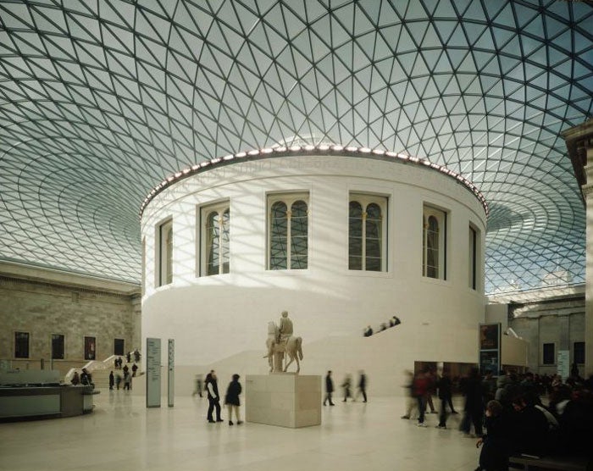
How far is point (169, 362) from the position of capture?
81.1 feet

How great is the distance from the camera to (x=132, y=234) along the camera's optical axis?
2783 inches

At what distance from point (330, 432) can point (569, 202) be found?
49.5 metres

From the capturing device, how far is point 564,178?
48531 mm

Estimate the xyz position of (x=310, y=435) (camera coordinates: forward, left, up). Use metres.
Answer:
(14.37, -0.40, -5.77)

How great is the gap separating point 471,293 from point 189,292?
2298cm

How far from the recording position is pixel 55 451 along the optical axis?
39.9ft

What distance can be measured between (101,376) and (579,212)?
55.3 meters

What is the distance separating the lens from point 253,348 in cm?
3472

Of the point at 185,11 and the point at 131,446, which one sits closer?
the point at 131,446

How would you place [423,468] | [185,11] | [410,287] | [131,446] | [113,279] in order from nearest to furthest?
[423,468]
[131,446]
[185,11]
[410,287]
[113,279]

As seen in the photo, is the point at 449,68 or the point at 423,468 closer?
the point at 423,468

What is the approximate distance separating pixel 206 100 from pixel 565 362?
30.5m

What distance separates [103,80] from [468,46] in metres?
25.1

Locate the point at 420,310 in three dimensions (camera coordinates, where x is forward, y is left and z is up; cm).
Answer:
(3622, -902, -545)

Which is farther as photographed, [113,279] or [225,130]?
[113,279]

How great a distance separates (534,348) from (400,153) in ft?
133

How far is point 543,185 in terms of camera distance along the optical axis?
167ft

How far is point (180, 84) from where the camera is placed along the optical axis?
35.3 metres

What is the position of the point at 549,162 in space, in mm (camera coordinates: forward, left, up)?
(45531, -23091, 6692)

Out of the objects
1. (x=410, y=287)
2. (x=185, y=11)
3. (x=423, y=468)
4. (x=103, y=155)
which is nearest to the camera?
(x=423, y=468)

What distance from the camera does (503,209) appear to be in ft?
197

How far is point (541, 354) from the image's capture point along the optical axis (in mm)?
62719
